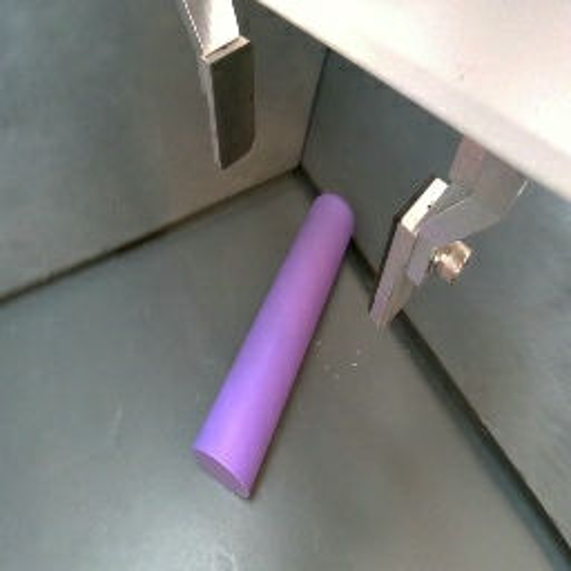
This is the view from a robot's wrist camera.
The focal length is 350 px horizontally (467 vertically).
> Which lies at the greater depth: the point at (195, 282) or the point at (467, 320)?
The point at (195, 282)
> What is the depth value of the point at (39, 215)? Roughly is fine.
Around 22 centimetres
> closer one? the point at (170, 371) / the point at (50, 507)
The point at (50, 507)
> the depth at the point at (148, 384)? Roughly is fine.
Around 20 centimetres
> i need the depth for the point at (342, 442)
Roughly is fine.
Around 19 centimetres
